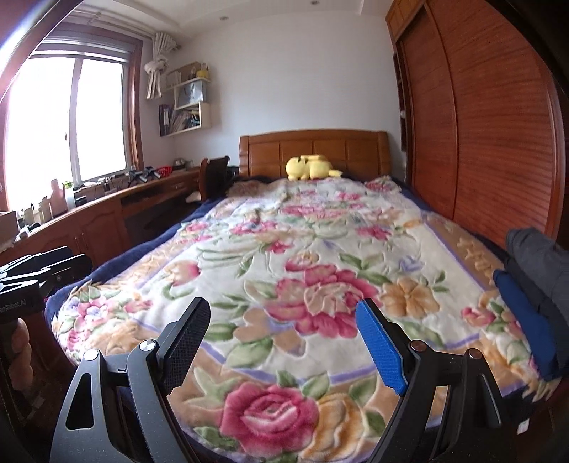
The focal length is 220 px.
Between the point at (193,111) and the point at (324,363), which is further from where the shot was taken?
point at (193,111)
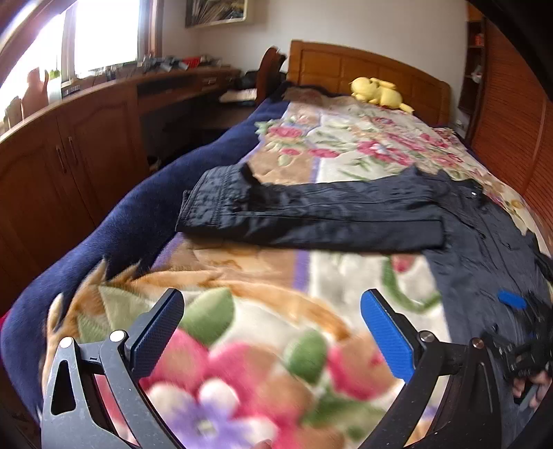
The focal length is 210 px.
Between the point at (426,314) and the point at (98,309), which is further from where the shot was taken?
point at (426,314)
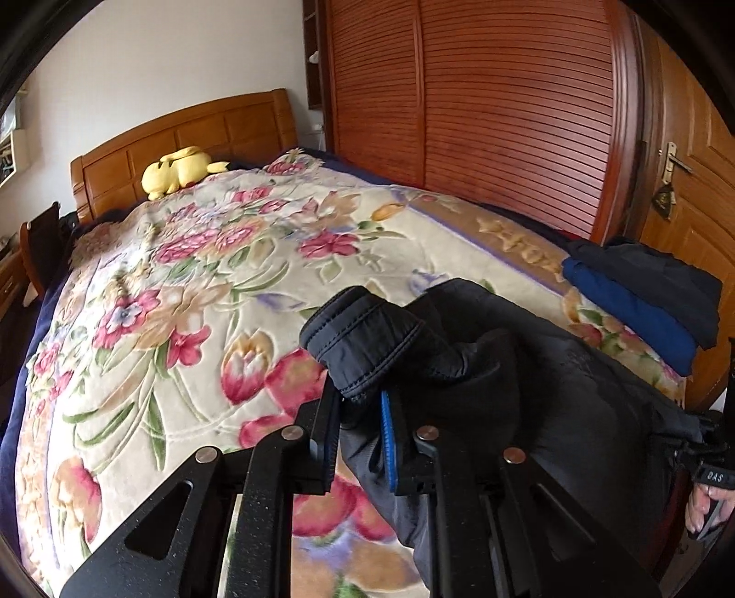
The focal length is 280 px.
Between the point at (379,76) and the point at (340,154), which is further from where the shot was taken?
point at (340,154)
